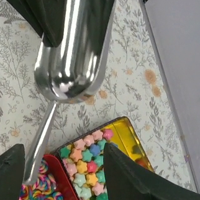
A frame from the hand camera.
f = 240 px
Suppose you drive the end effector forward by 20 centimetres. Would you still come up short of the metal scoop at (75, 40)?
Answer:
Nope
